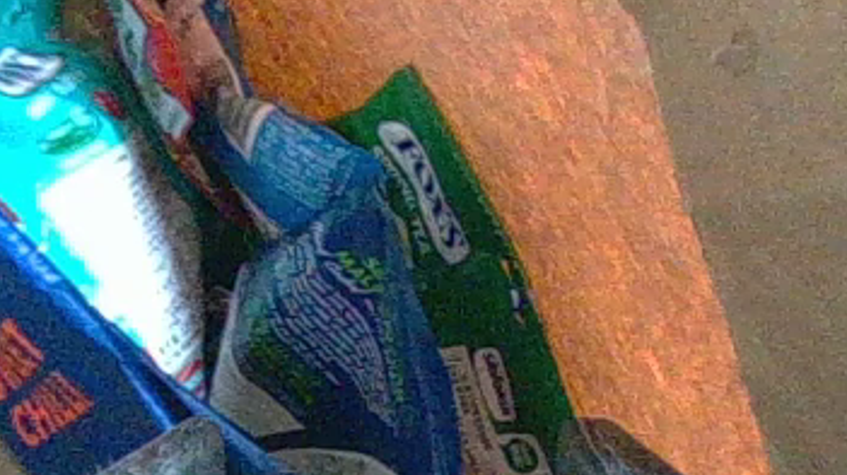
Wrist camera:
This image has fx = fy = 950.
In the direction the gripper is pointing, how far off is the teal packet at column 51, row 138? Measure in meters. 0.11
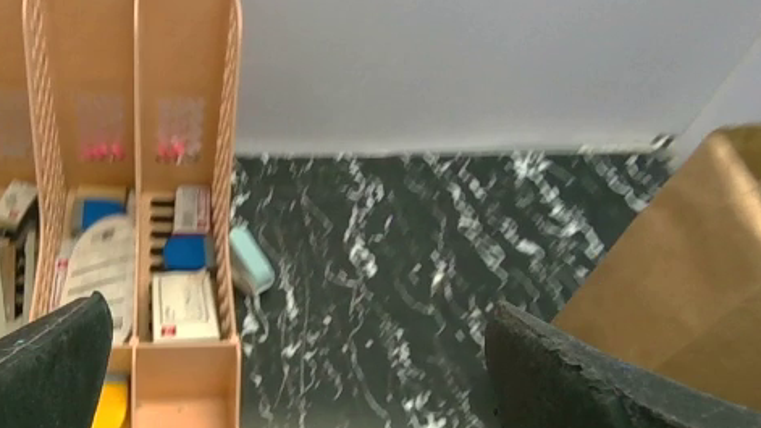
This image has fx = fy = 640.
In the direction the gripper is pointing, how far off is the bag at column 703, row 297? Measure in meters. 0.16
